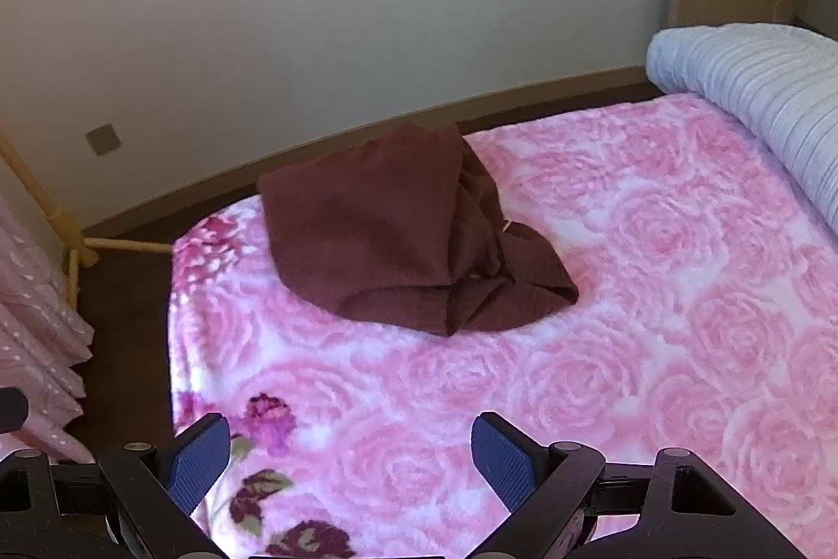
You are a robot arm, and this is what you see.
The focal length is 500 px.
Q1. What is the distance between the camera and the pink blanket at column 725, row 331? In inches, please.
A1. 15.2 in

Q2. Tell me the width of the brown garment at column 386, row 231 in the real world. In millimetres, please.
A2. 225 mm

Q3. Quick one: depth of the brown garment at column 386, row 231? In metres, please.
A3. 0.450 m

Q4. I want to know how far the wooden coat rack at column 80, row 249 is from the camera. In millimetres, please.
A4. 1123 mm

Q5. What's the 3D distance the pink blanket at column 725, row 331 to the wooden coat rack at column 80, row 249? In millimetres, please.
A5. 1284 mm

